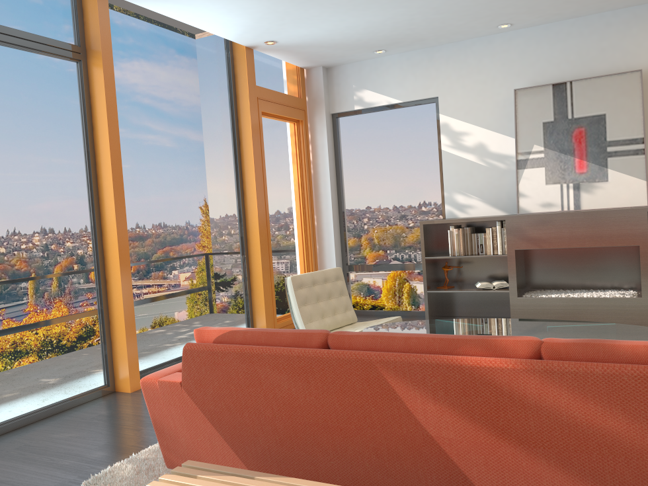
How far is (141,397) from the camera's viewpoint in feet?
14.8

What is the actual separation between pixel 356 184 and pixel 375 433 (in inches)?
216

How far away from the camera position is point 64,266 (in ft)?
14.4

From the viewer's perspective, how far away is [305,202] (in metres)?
7.33

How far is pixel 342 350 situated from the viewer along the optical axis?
2.11 meters

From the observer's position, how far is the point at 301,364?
2.17m

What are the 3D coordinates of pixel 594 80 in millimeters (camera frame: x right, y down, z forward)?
(2721, -1634, 5864)

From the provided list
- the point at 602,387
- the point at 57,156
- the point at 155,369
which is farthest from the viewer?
the point at 155,369

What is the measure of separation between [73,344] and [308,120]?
419cm

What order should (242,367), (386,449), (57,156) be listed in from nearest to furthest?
(386,449), (242,367), (57,156)

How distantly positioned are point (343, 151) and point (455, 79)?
164 cm

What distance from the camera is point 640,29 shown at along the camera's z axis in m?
5.77

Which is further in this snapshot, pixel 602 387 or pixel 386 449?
pixel 386 449

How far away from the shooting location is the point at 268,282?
6.44m

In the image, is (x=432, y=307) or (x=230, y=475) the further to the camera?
(x=432, y=307)

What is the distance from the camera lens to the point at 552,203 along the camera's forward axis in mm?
5933

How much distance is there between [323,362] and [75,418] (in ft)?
9.02

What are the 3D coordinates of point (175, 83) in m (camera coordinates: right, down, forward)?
(-1.40, -1.50, 5.54)

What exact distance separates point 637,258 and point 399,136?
9.80ft

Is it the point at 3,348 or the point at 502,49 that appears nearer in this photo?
the point at 3,348

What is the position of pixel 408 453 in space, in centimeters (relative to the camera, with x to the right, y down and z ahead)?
(30, 74, 207)

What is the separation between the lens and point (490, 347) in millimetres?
1917

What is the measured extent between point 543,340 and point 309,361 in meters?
0.82
